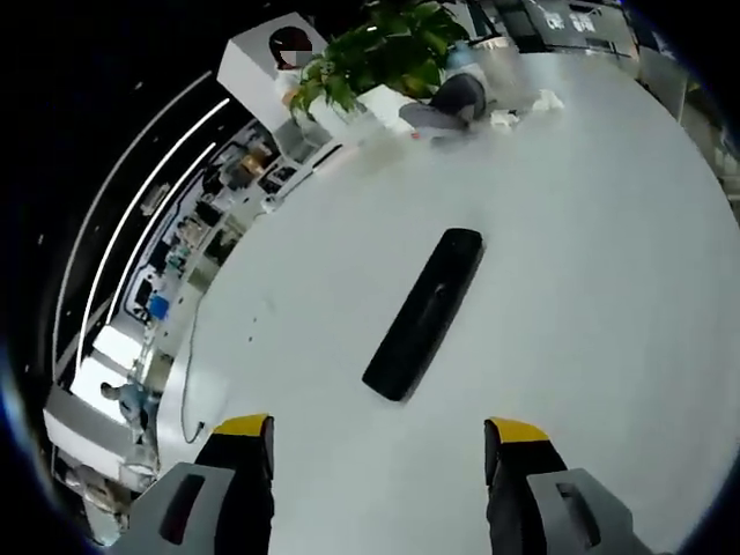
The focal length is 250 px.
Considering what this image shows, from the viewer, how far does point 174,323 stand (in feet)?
5.676

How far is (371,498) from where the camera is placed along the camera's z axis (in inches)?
5.29

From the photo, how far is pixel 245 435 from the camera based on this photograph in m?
0.078

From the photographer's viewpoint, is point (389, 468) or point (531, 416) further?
point (389, 468)

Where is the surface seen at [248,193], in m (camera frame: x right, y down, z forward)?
(-1.332, -1.016, 1.983)

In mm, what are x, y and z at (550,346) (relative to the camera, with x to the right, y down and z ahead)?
(107, 32, 128)

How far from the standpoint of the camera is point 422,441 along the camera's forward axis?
143mm

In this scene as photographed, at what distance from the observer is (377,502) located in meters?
0.131

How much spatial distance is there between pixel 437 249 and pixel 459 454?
16.4 cm

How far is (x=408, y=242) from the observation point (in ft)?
0.818

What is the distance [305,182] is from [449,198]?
52.4 cm

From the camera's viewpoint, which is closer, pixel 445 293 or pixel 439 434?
pixel 439 434

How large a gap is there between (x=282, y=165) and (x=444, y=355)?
7.956ft

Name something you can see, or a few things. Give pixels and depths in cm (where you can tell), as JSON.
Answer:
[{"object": "long black remote control", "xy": [424, 312], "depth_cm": 18.6}, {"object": "white table", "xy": [601, 231]}]

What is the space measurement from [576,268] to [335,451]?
0.778 ft

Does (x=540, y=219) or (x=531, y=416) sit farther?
(x=540, y=219)

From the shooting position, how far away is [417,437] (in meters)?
0.147

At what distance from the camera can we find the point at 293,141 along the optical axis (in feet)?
6.040
